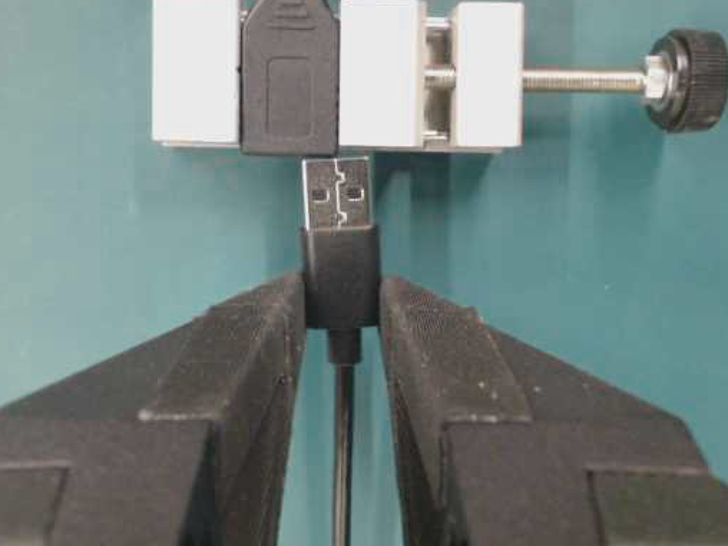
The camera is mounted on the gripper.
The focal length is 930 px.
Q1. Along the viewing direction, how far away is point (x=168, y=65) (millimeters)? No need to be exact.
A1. 150

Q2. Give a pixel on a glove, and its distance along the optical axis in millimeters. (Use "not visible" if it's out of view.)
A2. not visible

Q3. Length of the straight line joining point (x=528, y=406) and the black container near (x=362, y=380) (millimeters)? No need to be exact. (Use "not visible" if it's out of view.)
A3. not visible

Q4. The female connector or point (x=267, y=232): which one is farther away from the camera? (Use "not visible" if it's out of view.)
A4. point (x=267, y=232)

